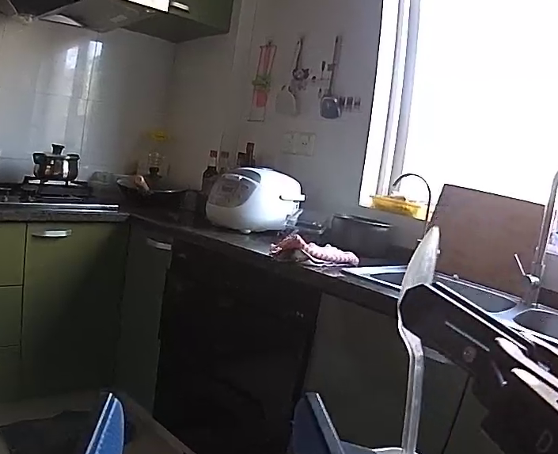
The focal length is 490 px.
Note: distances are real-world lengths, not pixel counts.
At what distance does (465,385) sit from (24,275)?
4.459 feet

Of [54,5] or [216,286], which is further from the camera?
[54,5]

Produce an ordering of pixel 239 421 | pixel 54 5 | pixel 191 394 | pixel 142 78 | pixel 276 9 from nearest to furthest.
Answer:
pixel 239 421, pixel 191 394, pixel 54 5, pixel 276 9, pixel 142 78

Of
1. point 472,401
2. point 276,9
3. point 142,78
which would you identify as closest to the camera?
point 472,401

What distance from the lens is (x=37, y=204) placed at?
152.6cm

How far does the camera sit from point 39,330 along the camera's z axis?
153.3cm

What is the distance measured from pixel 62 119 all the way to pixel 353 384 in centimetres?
168.9

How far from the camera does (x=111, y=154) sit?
2.196m

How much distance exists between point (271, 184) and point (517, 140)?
0.845 meters

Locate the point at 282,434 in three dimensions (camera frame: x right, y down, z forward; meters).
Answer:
(0.019, 0.541, 1.202)

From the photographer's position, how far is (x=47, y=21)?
1.859 m

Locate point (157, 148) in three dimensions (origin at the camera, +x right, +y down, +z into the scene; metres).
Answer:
(-0.588, -0.393, 2.326)

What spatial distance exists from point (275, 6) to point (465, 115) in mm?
966

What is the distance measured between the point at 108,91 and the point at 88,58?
19.0cm

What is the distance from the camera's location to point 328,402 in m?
1.110

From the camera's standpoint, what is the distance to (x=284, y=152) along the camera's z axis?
197.4cm

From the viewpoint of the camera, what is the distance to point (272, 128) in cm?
202.1

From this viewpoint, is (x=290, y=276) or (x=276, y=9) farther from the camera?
(x=276, y=9)

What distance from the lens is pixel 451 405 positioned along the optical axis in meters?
0.890

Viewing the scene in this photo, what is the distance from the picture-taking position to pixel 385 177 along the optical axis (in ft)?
5.824

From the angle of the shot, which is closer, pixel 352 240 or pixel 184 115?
pixel 352 240

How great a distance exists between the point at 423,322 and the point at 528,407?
0.230ft

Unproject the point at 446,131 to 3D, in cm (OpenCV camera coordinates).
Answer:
(59.7, -34.5, 164.6)
